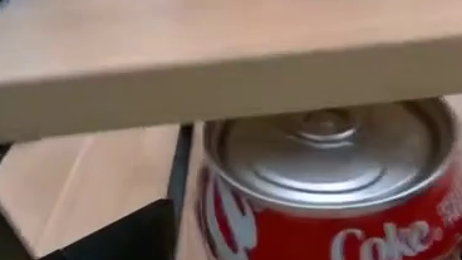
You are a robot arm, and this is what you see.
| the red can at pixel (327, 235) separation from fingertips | 3cm |
